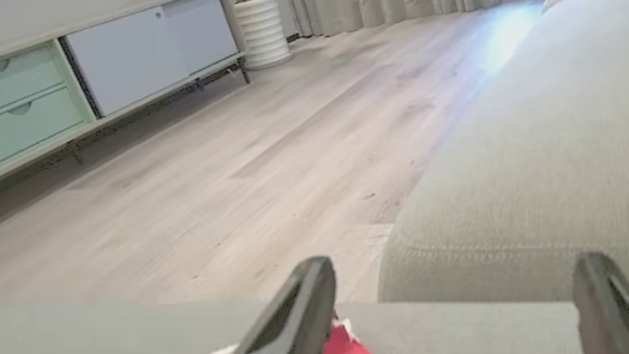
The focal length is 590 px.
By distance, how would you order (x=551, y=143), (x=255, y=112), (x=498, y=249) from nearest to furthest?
(x=498, y=249) → (x=551, y=143) → (x=255, y=112)

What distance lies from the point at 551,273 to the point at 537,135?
19.8cm

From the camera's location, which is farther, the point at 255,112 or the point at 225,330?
the point at 255,112

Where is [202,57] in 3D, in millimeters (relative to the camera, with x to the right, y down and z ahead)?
(-501, -551, 2975)

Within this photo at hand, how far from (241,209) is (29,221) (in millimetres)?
818

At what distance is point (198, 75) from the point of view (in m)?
2.954

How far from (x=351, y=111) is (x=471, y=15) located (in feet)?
5.245

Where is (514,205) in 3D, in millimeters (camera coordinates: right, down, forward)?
(181, 25, 517)

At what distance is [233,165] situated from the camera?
205.3cm

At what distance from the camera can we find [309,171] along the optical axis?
5.931 feet

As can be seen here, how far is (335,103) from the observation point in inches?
94.97

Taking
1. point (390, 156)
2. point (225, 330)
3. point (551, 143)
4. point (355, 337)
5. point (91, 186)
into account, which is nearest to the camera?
point (355, 337)

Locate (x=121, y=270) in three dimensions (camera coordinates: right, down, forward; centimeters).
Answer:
(-45.5, 23.0, 154.2)

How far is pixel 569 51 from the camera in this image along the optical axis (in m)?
0.860

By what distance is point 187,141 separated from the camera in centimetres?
251.3

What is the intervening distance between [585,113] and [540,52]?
0.340 meters

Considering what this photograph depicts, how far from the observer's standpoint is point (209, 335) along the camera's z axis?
43.9 cm

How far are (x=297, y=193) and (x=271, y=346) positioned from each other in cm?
156.8

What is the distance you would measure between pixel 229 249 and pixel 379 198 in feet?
1.234

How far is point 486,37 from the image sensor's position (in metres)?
2.799

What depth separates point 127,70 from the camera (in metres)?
2.614

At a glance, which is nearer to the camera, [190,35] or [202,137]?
[202,137]

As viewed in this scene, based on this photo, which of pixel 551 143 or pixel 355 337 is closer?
pixel 355 337
